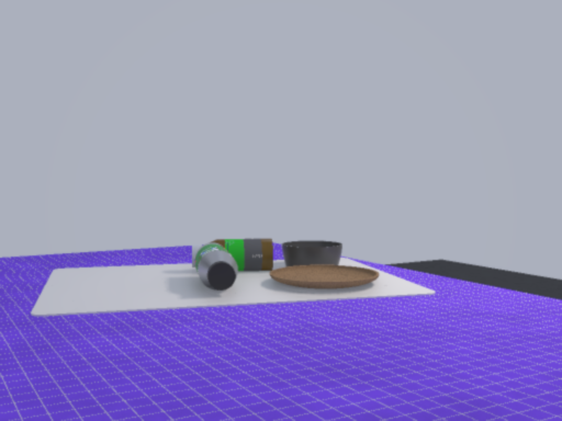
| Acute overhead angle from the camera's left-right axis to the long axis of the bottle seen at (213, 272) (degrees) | 79 |
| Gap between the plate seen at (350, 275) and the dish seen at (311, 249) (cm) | 3.1 |
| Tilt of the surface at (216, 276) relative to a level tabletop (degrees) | 90 |
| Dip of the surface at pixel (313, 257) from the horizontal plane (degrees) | 80 |
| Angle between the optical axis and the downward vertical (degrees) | 86 |
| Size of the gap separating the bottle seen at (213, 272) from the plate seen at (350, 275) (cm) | 4.1 |
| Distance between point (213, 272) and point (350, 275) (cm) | 20.0 |
